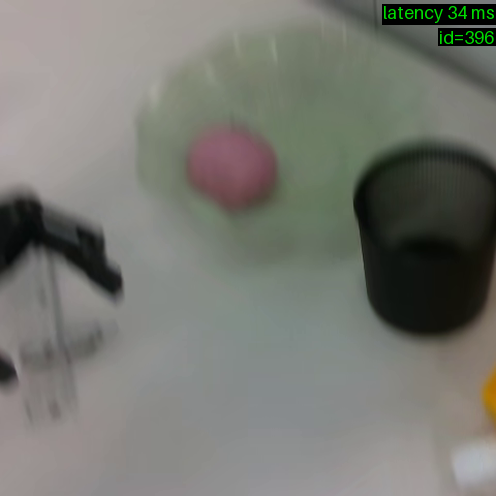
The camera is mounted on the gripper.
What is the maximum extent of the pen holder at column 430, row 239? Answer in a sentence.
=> I make the pen holder at column 430, row 239 about 0.116 m.
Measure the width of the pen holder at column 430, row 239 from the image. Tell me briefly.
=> Somewhere near 0.076 m.
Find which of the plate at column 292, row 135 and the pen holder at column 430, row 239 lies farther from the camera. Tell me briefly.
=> Farther: the plate
